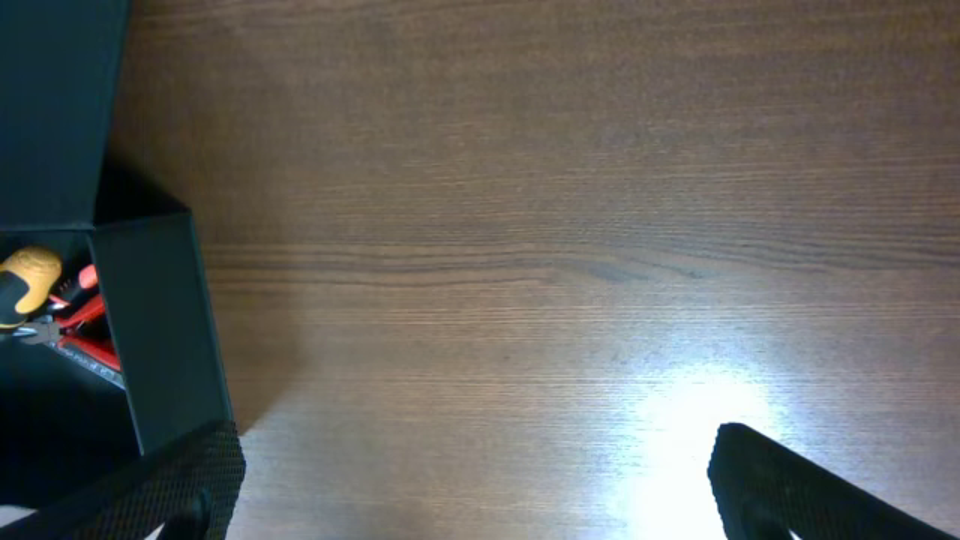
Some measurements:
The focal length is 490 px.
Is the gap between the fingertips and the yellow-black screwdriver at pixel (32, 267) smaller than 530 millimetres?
yes
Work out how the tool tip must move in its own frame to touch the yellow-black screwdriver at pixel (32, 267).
left 297 millimetres, down 62 millimetres and forward 218 millimetres
